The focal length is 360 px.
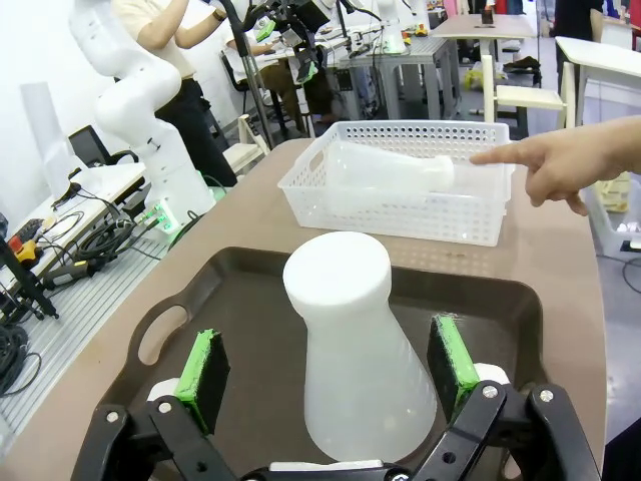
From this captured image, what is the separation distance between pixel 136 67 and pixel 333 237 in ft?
2.436

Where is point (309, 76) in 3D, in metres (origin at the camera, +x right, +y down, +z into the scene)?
(-0.017, -0.247, 0.485)

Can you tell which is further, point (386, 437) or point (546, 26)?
point (546, 26)

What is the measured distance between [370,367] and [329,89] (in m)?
2.979

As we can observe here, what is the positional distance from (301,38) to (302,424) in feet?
1.665

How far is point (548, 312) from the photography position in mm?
310

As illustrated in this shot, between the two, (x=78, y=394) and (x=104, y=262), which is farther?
(x=104, y=262)

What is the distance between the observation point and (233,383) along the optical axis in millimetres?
331

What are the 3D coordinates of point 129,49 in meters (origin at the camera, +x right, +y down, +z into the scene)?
(-0.418, -0.433, 0.632)

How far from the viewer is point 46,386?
0.554 m

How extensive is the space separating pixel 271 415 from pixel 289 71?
8.130ft

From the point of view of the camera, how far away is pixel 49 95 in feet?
3.417

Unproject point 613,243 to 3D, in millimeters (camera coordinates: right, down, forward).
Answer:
(1397, -24, 1340)

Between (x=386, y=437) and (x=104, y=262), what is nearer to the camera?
(x=386, y=437)

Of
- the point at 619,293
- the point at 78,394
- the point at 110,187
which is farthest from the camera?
the point at 619,293

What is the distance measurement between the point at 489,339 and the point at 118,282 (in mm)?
777

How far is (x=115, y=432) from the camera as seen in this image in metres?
0.079

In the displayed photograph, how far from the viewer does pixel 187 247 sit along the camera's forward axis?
54.1cm

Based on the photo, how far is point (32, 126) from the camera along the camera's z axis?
2.349 feet

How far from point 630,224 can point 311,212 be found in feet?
6.133

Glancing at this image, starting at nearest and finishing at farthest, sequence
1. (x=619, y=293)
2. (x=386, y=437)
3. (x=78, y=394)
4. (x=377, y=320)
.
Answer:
(x=377, y=320)
(x=386, y=437)
(x=78, y=394)
(x=619, y=293)

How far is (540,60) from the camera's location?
3.625 meters

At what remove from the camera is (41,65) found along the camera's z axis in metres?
1.751
